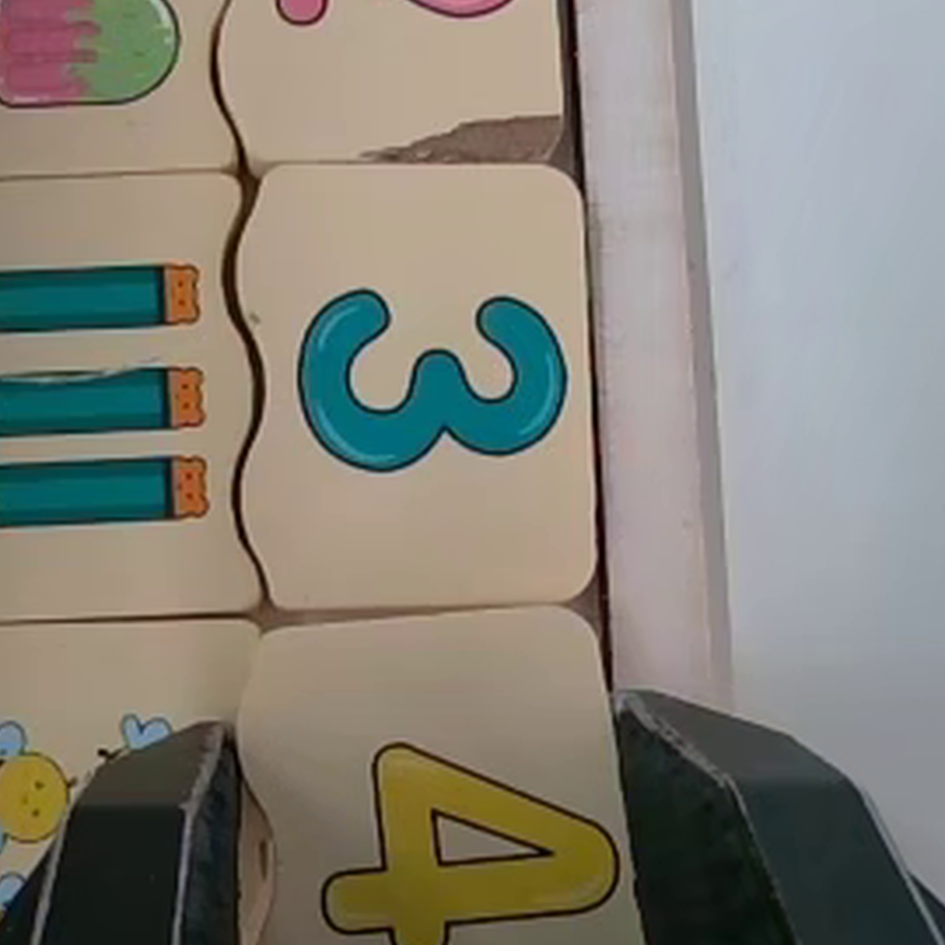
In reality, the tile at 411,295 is 0.026 meters wide.
